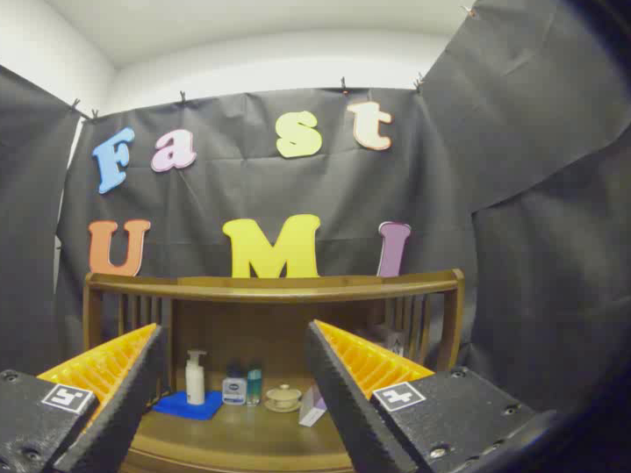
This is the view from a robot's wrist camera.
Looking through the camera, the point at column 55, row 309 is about 793 millimetres away.
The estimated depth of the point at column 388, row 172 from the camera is 1121 millimetres.
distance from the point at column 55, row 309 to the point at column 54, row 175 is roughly 740 millimetres
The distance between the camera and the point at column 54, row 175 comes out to 860 millimetres.
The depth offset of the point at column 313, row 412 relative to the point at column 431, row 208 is -592 millimetres.
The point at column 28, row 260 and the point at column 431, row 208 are 1676 millimetres apart.
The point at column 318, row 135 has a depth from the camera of 1153 millimetres.
